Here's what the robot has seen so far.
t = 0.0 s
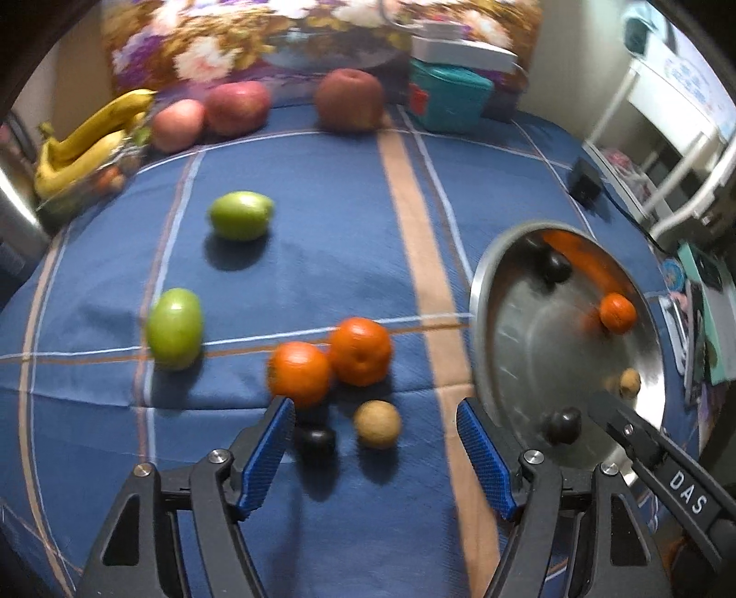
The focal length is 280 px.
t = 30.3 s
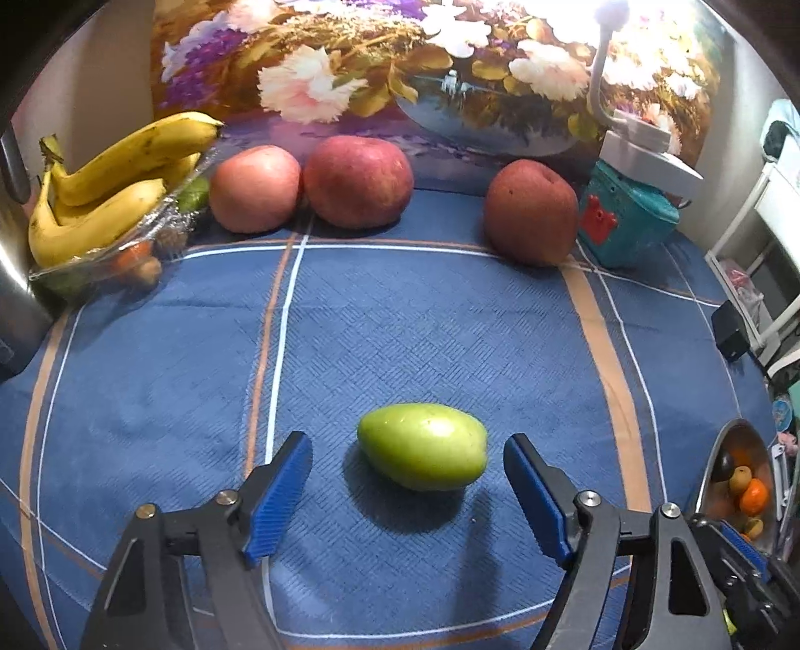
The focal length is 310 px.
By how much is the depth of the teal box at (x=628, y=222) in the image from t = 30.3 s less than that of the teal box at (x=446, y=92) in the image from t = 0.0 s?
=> 0.030 m.
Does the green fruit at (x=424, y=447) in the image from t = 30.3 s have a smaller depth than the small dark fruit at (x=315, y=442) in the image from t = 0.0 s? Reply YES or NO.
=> YES.
